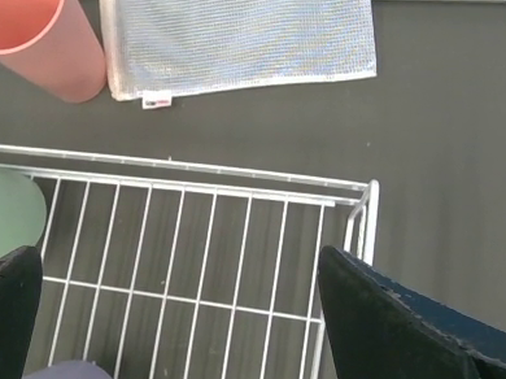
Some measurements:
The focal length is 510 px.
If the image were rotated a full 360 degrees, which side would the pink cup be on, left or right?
left

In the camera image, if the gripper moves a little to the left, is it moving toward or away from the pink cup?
toward

